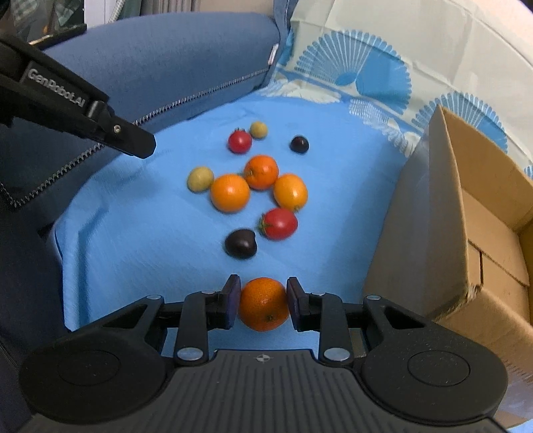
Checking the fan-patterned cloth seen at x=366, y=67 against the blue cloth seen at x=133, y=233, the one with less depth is the blue cloth.
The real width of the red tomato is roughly 34 mm.
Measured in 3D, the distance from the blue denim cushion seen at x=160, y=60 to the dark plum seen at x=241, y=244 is 257 mm.
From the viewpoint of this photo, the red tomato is 224 mm away.
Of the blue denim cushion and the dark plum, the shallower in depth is the dark plum.
